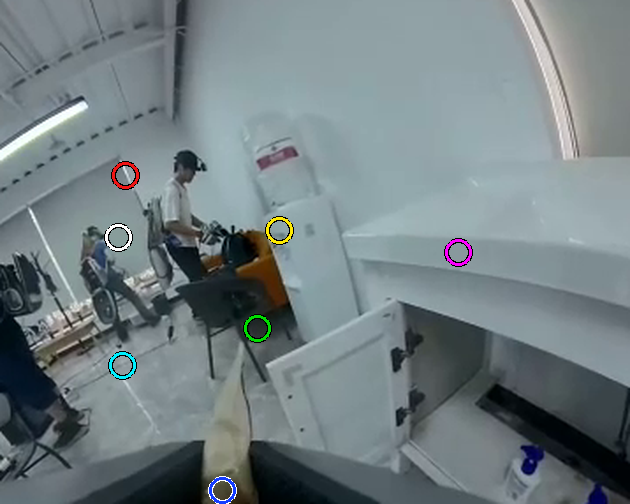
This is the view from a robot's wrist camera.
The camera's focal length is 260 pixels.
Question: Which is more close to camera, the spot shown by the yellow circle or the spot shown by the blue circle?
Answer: That would be the spot shown by the blue circle.

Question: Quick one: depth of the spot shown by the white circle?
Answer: It's about 3.35 metres away.

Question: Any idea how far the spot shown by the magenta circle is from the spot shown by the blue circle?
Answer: That's roughly 0.37 metres.

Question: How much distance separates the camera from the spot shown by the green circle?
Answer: 2.12 metres.

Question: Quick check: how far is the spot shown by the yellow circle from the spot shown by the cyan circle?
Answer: Roughly 2.18 metres.

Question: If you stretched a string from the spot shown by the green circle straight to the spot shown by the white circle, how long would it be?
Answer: Estimated: 2.91 metres.

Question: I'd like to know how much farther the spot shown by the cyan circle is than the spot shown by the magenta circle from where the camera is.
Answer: Close to 1.67 metres.

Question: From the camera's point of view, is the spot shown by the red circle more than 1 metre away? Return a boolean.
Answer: true

